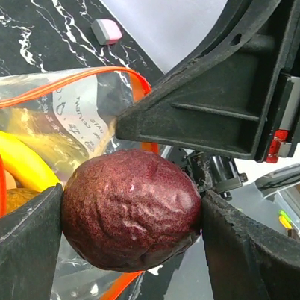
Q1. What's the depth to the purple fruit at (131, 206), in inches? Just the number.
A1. 4.8

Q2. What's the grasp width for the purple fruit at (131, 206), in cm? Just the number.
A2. 5.7

